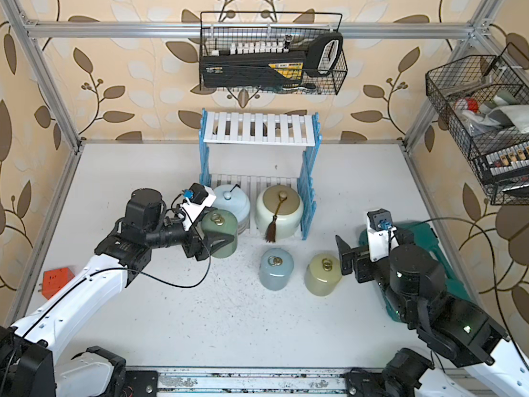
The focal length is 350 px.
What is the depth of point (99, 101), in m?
1.14
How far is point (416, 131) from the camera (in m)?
1.19
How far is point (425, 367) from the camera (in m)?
0.65
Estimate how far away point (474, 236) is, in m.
0.96
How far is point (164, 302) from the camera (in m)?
0.89
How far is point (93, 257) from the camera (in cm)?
57.8
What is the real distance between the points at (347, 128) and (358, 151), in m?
0.09
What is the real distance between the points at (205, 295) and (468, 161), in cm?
68.1
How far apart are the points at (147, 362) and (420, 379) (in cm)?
55.8
